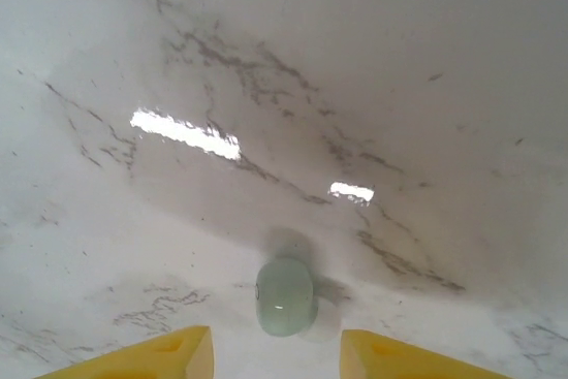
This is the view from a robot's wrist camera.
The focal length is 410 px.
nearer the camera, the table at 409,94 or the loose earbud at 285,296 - The table
